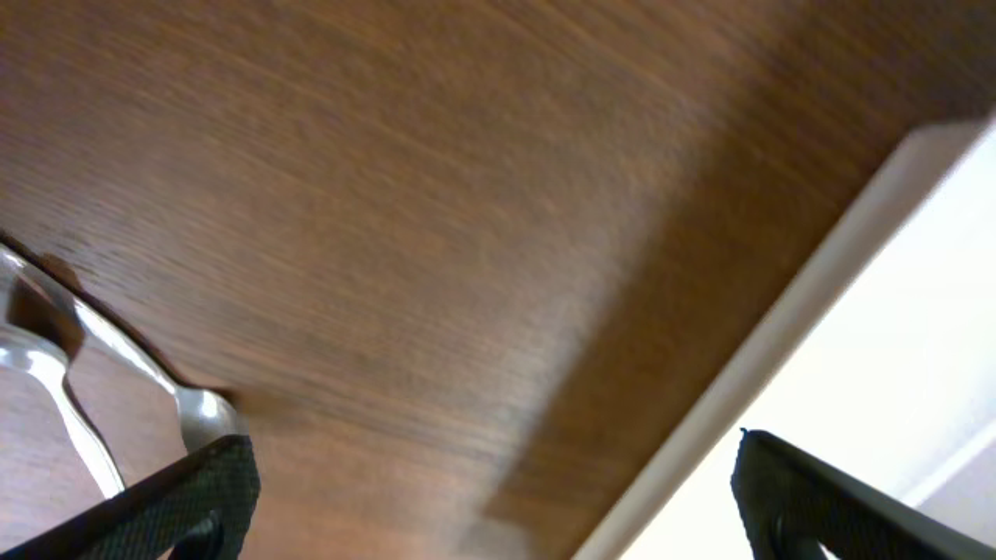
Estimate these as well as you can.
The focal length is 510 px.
How far does the metal spoon at (x=33, y=357) sit to either side of the jaws (centimeters)? A rough figure will do.
Answer: I'd say 17 cm left.
Along the tool's pointing axis, how far past the tip is the metal spoon at (x=33, y=357) (centimeters)? A rough figure will do.
Answer: 8 cm ahead.
